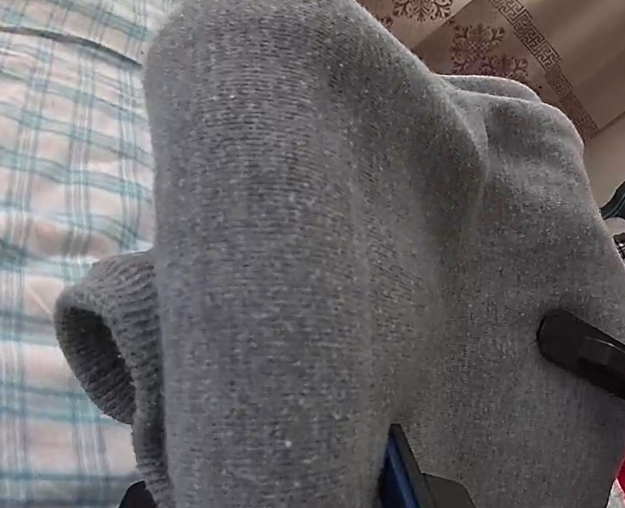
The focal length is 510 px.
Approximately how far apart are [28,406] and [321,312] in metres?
0.145

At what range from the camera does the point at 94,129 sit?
0.282m

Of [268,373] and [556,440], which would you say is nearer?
[268,373]

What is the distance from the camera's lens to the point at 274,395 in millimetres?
75

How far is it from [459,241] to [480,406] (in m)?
0.051

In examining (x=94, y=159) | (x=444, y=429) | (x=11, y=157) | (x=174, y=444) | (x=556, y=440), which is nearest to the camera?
(x=174, y=444)

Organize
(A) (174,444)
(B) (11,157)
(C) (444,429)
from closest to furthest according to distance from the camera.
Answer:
(A) (174,444) < (C) (444,429) < (B) (11,157)

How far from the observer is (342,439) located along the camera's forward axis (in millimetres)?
78

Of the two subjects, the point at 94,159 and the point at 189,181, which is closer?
the point at 189,181

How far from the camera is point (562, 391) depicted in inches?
6.69

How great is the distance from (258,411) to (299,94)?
5.5 centimetres

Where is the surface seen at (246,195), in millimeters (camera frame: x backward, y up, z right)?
(-80, 10, -10)

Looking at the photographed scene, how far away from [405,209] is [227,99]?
2.16 inches

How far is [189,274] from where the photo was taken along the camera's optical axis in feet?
0.261

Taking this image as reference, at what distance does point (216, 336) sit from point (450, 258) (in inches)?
3.58

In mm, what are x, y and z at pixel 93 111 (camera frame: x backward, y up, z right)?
(-291, 93, -136)

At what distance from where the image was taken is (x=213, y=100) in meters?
0.084

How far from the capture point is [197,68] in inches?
3.37

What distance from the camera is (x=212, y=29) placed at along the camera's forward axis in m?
0.087

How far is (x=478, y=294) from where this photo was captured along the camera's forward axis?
15.7 cm

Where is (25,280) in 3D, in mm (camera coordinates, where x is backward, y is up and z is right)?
(-194, -9, -123)

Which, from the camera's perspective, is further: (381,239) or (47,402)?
(47,402)

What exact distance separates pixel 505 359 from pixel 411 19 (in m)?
0.864
